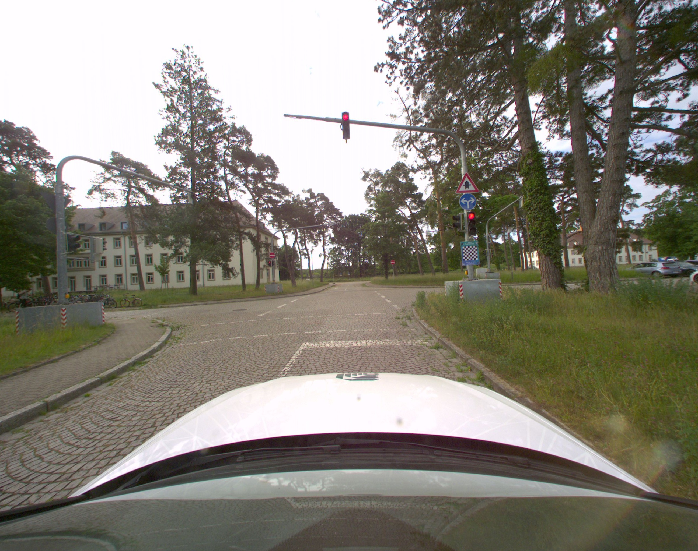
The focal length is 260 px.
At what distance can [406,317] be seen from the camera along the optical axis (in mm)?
8957

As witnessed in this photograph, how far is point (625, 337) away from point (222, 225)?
3123 centimetres

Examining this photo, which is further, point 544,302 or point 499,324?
point 544,302

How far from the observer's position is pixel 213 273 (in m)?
49.6

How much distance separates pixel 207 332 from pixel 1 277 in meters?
26.2

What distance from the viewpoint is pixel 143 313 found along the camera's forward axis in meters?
15.4

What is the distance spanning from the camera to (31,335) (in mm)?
7096

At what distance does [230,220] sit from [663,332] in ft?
98.0

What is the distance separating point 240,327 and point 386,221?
31293 millimetres

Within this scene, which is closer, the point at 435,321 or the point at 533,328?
the point at 533,328

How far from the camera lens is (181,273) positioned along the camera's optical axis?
5169cm

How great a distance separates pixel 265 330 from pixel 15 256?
28833 mm

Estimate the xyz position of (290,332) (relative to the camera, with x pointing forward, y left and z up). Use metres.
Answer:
(7.39, 1.79, -1.64)

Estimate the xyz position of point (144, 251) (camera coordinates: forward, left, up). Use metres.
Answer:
(49.76, 39.97, 4.26)

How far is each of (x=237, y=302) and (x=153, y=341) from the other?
556 inches

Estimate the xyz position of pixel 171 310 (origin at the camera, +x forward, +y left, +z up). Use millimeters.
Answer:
(16221, 11327, -2255)

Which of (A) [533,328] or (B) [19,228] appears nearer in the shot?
(A) [533,328]

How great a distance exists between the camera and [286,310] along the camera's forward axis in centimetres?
1283

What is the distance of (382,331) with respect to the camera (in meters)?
7.04

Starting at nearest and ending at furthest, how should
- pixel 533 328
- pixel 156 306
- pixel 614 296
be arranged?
1. pixel 533 328
2. pixel 614 296
3. pixel 156 306

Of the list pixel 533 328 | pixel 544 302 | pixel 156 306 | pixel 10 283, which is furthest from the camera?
pixel 10 283

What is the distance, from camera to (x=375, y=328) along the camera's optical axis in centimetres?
744

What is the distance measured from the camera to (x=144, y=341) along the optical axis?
7.57 metres
